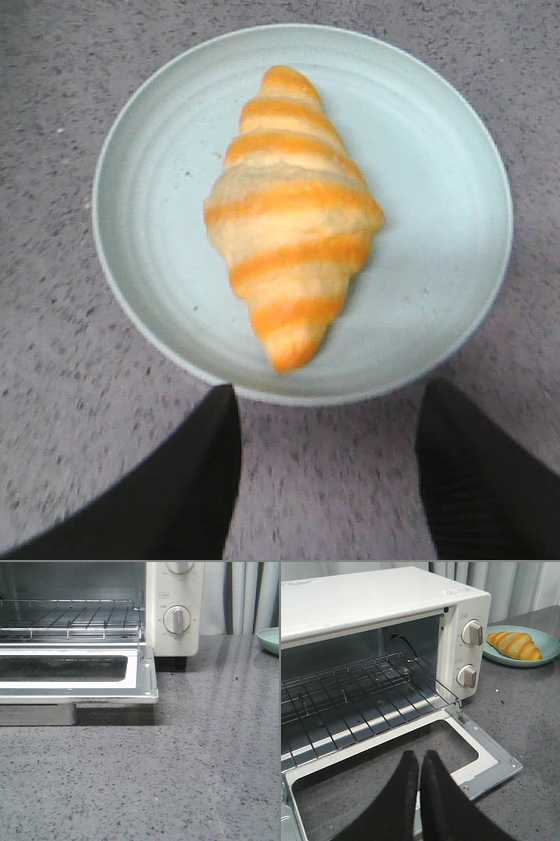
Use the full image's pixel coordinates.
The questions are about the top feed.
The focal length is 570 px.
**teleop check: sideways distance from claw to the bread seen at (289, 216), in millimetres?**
Best guess: 18 millimetres to the left.

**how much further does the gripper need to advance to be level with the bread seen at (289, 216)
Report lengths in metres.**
Still 0.143 metres.

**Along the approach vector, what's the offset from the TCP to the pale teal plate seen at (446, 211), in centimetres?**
Roughly 19.8 centimetres.

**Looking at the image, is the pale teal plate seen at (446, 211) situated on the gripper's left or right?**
Right!

